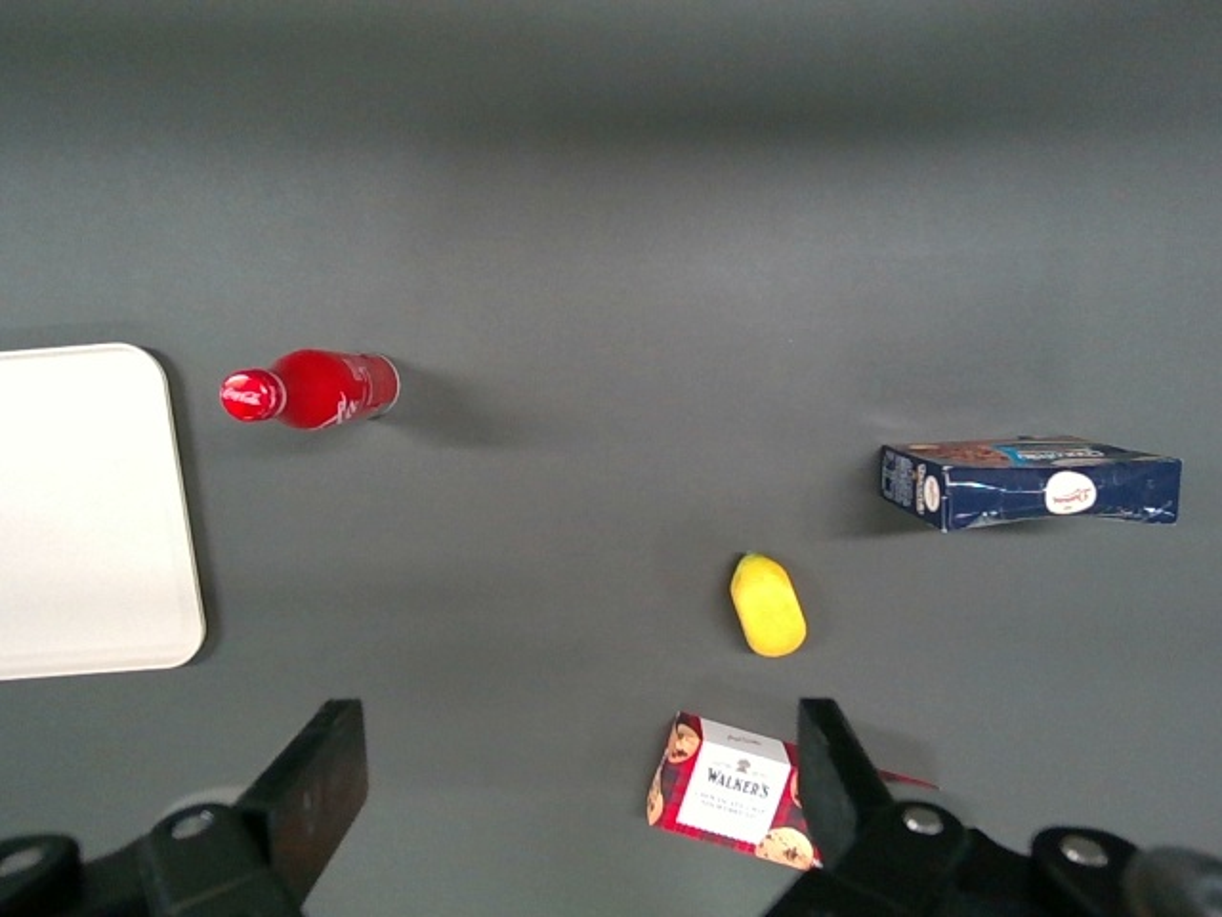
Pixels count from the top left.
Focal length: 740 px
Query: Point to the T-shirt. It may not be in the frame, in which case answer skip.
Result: skip
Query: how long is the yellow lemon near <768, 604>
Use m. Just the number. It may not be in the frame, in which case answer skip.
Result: 0.080
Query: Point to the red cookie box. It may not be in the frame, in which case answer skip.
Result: <736, 788>
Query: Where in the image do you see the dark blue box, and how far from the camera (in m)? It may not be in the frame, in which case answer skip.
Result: <1026, 486>, 0.444 m
